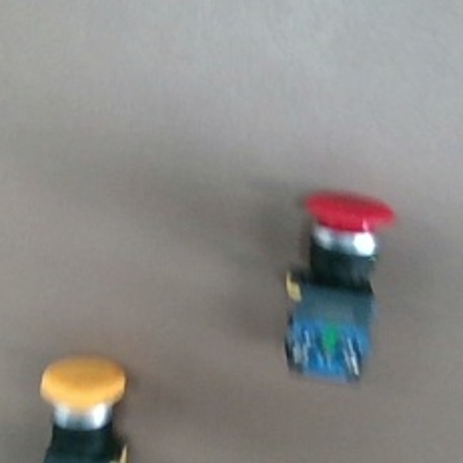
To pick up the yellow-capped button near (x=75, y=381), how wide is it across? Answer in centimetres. Approximately 3.9 centimetres.
